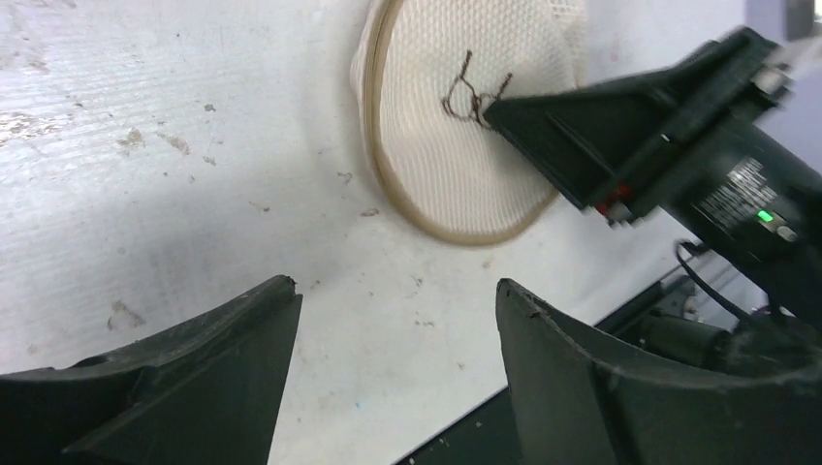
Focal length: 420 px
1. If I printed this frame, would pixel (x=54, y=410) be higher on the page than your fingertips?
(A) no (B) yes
A
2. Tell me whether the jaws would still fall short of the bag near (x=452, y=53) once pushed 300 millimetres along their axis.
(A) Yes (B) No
B
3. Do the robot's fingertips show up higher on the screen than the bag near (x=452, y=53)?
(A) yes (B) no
B
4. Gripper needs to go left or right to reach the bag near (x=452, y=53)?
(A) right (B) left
A
